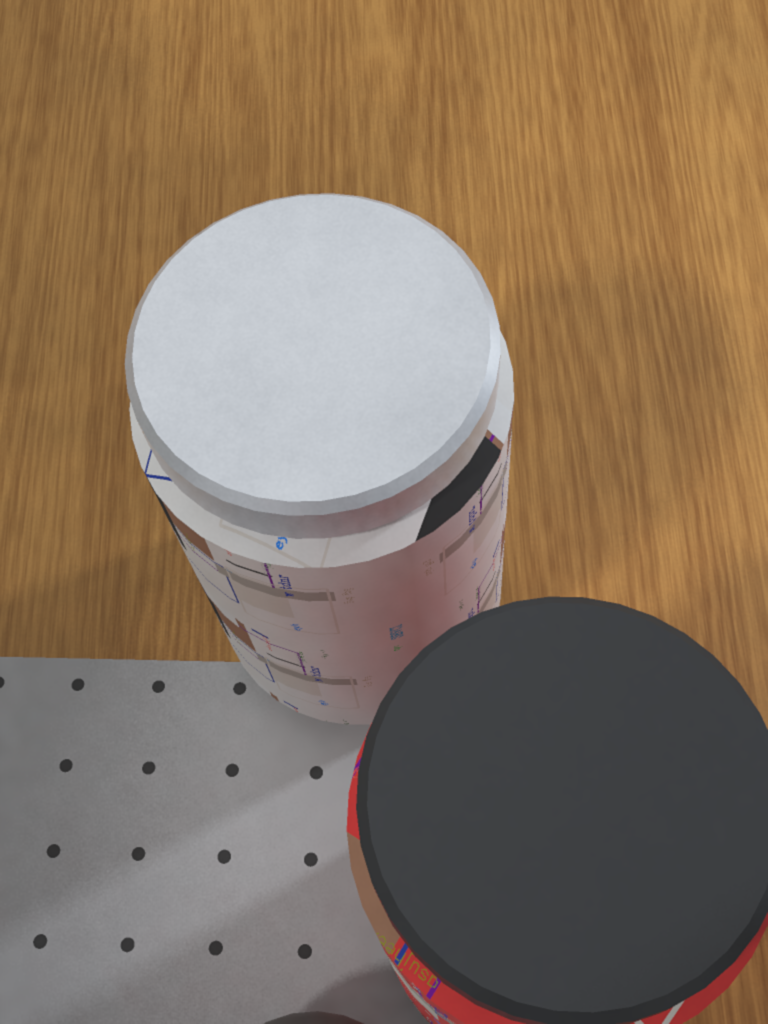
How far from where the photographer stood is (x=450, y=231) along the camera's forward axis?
1.451 ft

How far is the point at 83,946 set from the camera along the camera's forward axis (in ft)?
1.144

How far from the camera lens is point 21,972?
34.7cm

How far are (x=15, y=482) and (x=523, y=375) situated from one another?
16.7 centimetres

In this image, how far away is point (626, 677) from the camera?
22.2 centimetres

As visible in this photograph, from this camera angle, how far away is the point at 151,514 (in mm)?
403

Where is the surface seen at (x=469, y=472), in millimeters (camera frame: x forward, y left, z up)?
(262, -17, 8)

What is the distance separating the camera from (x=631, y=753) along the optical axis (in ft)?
0.709

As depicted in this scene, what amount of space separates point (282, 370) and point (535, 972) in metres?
0.122

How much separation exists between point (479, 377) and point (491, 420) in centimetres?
1.7

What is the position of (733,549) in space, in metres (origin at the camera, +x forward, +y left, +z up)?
(0.387, -0.105, -0.011)

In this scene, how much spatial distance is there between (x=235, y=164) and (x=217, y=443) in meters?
0.240

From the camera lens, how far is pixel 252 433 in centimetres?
24.9

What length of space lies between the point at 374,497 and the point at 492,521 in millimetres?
55

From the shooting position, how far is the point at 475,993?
203 millimetres

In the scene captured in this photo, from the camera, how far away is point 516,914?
206 millimetres

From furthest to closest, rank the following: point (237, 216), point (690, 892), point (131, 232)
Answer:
point (131, 232) > point (237, 216) > point (690, 892)

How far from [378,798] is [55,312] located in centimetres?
27.4

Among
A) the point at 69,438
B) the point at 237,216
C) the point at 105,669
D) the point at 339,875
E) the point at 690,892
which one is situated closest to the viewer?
the point at 690,892

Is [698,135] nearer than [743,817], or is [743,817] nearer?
[743,817]

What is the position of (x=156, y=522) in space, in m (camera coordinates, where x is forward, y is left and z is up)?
(0.402, 0.071, -0.003)

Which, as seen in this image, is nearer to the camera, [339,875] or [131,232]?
[339,875]

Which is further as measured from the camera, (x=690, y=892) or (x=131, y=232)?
(x=131, y=232)
